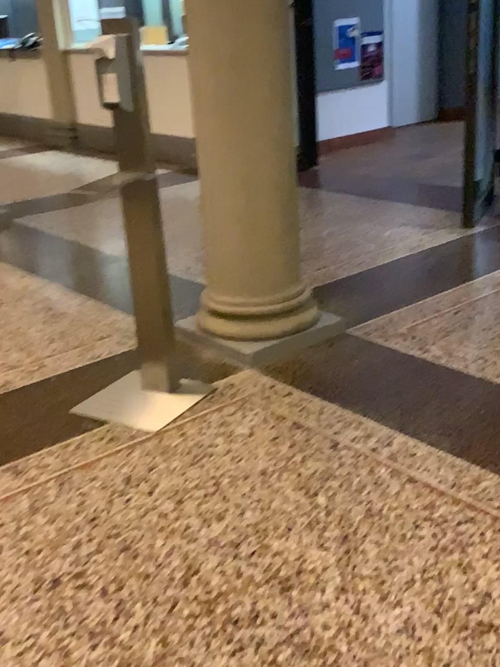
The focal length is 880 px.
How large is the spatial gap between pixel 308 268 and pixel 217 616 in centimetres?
258

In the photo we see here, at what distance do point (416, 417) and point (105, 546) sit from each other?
117 centimetres

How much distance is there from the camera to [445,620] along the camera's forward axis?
81.7 inches

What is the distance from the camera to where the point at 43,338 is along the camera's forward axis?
3.93 meters

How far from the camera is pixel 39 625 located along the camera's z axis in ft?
7.05

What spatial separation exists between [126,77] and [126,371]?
1.14m

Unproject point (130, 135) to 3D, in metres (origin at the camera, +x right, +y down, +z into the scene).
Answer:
(-0.41, -0.67, 2.98)

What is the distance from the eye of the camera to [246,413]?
314cm

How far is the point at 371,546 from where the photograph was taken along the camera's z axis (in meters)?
2.36

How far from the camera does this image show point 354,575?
7.39 feet

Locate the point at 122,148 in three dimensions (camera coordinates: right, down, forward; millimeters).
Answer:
(-440, -639, 3017)

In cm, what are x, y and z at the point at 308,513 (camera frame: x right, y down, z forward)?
(17, 51, 253)

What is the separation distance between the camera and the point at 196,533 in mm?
2463

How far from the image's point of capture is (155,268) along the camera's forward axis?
3249 millimetres

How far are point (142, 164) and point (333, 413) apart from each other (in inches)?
42.9

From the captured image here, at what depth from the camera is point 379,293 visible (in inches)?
164

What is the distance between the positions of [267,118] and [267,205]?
344 mm
